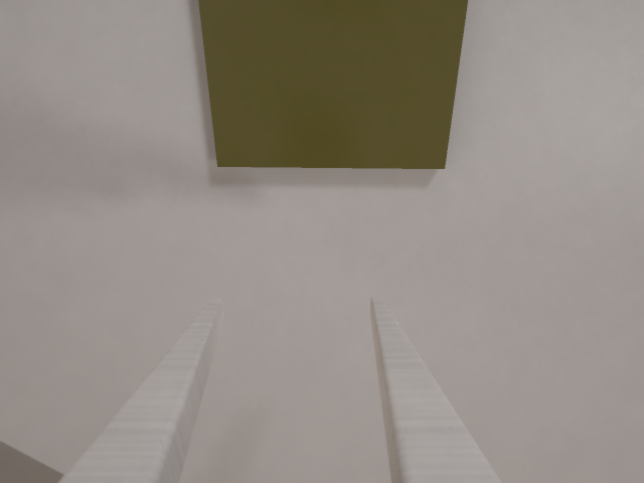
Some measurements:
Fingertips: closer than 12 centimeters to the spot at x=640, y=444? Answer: no
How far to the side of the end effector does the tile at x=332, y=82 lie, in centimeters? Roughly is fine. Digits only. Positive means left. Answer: -1
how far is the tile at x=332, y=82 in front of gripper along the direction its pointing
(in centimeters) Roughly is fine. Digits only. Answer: 6
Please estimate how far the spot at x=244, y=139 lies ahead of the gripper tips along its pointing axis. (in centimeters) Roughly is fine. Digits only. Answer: 6
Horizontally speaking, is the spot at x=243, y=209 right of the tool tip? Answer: no
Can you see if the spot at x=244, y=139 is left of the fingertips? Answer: yes
